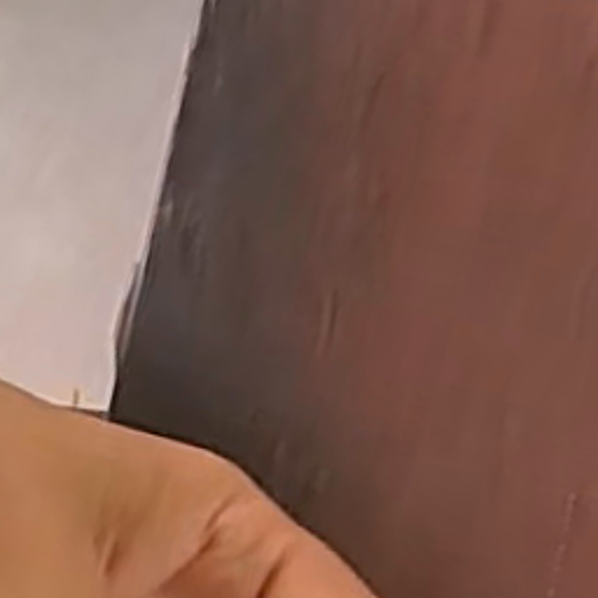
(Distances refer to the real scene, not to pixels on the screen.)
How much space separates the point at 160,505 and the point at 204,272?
120mm

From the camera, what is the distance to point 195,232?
36.9cm

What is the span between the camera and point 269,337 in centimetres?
35.5

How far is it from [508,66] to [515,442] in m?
0.113

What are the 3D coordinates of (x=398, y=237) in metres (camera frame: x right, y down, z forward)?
(0.027, -0.016, 0.375)

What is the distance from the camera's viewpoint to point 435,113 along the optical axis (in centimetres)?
39.2

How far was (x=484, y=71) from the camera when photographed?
1.302 feet

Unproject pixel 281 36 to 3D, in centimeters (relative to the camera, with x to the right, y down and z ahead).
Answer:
(-0.5, -7.3, 39.4)

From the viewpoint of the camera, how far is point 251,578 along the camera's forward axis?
0.251m

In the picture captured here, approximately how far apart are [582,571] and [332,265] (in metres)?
0.103

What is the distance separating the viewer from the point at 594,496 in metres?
0.340

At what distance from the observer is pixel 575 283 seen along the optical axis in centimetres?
37.0

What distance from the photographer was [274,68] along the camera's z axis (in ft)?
1.287

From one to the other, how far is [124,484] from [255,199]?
141 mm

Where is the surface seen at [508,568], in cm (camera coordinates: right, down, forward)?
(5.1, 6.5, 32.9)

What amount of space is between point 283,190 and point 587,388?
0.097 meters

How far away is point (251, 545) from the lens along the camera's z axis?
0.828 feet
